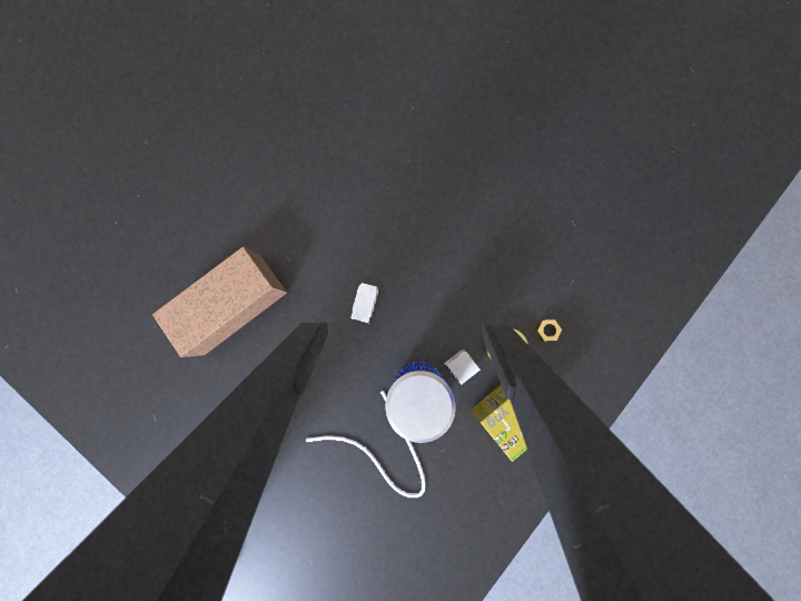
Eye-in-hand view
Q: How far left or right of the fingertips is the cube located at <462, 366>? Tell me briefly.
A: About 6.8 centimetres right.
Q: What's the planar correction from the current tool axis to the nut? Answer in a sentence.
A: Correction is 18.8 centimetres right and 15.6 centimetres down.
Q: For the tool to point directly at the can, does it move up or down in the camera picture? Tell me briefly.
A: Down, in the camera frame.
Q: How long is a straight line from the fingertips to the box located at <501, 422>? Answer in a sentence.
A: The fingertips are 29.8 centimetres from the box located at <501, 422>.
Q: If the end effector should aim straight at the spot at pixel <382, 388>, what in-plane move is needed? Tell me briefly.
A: Approximately 3.0 centimetres left and 23.0 centimetres down.
